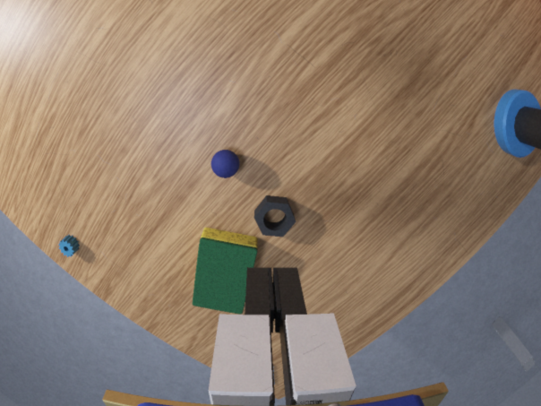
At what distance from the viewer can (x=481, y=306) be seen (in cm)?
162.8

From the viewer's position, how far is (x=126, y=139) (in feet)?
0.956

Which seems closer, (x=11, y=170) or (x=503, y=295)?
(x=11, y=170)

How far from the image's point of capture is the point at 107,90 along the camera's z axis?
0.270 metres

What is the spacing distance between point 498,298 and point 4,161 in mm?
2514

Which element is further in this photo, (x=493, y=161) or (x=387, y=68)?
(x=493, y=161)

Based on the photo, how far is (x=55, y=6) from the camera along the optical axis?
0.737 ft

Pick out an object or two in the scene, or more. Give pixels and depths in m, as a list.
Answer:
- nut [274,226]: 0.324 m
- gear [69,246]: 0.319 m
- ball [225,163]: 0.278 m
- sponge [223,270]: 0.319 m

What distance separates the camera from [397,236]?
347 millimetres

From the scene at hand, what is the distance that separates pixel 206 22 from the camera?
0.252m

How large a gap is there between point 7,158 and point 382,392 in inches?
101.85

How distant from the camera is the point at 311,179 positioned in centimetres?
31.7

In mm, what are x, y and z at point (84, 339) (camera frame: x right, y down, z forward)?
(-1274, 939, 1610)

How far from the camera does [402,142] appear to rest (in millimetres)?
303

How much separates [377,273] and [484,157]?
0.691ft

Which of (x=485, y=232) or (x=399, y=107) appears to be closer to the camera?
(x=399, y=107)

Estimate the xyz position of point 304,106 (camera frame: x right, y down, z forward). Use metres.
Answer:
(0.034, -0.098, 0.287)

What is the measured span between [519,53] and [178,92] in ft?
1.415
